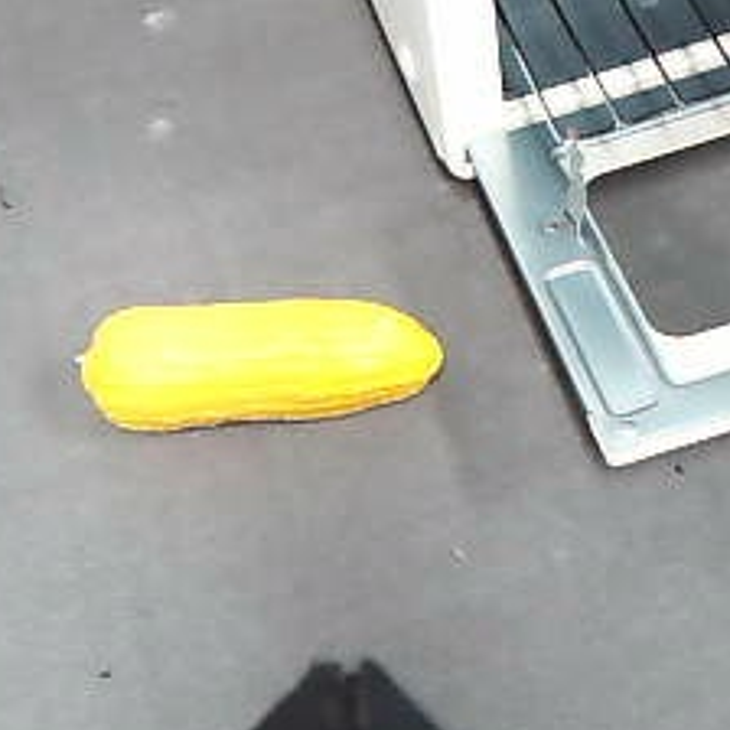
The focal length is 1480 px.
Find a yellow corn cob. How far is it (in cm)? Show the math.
Pixel: (301, 360)
Edge pixels: (83, 371), (441, 354)
Size in the image = sqrt((441 - 83)^2 + (371 - 354)^2) = 358 px
True size: about 13.5 cm
Distance = focal length * true size / size in the image = 1480 * 13.5 / 358 = 55.8 cm
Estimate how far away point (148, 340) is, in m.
0.552
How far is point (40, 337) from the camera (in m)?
0.618
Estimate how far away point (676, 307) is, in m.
0.573
